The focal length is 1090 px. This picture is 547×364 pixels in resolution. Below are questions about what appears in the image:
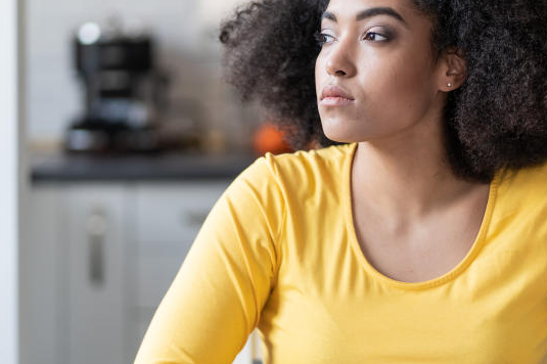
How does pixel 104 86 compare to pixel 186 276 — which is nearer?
pixel 186 276

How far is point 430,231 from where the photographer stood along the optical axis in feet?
4.68

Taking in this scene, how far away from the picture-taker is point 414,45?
1.39 metres

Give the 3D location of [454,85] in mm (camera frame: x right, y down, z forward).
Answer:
(245, -131, 1462)

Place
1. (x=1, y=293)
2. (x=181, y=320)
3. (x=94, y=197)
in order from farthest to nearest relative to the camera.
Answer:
1. (x=94, y=197)
2. (x=1, y=293)
3. (x=181, y=320)

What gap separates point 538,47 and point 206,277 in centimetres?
53

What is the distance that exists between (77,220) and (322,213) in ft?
4.94

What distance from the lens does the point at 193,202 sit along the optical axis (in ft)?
9.37

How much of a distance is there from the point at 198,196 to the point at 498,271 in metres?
1.55

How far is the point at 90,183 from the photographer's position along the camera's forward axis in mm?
2819

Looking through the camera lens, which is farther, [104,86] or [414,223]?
[104,86]

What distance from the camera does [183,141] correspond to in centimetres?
335

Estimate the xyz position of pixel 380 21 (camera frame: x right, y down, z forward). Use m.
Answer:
(0.14, -0.20, 1.38)

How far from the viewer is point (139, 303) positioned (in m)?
2.88

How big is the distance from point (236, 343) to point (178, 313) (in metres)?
0.09

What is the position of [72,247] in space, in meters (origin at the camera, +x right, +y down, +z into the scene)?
(-0.52, 0.17, 2.84)

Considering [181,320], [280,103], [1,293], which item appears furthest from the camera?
[1,293]

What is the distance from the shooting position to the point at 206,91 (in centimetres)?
350

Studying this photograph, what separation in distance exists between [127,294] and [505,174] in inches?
62.6

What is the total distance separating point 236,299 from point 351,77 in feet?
1.04

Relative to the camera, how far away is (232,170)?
2832 mm

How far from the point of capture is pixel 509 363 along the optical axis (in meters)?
1.37

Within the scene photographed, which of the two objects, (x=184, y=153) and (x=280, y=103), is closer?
(x=280, y=103)
